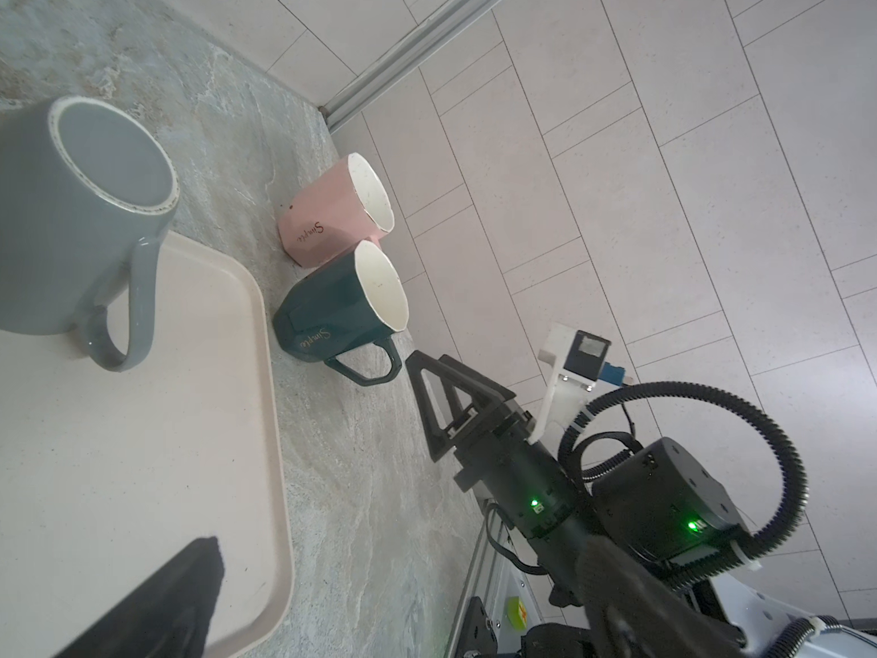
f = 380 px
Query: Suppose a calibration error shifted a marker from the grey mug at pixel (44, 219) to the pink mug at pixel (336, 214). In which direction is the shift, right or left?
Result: Right.
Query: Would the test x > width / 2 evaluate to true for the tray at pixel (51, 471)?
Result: No.
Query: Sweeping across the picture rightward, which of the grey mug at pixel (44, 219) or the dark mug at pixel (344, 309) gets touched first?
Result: The grey mug.
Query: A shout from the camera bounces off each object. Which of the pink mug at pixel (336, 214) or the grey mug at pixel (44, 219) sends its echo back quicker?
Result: The grey mug.
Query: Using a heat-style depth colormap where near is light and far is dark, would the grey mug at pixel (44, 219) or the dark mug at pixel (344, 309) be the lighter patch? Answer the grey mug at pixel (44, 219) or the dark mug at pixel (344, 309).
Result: The grey mug.
